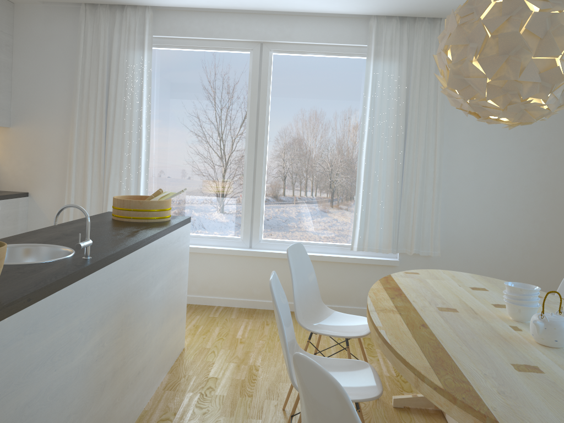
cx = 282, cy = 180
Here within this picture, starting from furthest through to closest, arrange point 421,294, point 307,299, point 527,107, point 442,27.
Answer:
point 442,27 > point 307,299 > point 421,294 > point 527,107

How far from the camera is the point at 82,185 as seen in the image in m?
4.50

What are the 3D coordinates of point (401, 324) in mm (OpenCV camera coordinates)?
(507, 607, 2065)

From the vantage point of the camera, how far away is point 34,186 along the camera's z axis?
4.60 m

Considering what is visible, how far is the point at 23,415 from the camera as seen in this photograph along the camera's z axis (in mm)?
1469

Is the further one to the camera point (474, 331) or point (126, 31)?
point (126, 31)

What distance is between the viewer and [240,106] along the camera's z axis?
456cm

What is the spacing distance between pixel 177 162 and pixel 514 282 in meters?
3.19

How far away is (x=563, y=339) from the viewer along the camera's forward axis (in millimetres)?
1857

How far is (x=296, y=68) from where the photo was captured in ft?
14.8

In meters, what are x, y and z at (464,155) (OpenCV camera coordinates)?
(1.63, -0.23, 4.38)

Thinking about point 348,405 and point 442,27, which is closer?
point 348,405

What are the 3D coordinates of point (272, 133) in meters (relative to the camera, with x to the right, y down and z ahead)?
(-0.08, -0.45, 4.55)

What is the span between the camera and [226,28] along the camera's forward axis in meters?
4.44

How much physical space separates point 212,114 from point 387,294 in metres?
2.66

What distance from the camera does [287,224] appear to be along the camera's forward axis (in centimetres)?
458

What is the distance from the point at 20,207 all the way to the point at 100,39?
1708 millimetres

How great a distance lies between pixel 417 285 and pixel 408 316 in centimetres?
62

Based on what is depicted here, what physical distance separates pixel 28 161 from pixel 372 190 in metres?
3.21

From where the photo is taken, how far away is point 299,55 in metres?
4.51

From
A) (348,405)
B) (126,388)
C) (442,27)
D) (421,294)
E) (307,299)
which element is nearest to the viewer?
(348,405)

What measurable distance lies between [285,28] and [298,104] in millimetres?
696
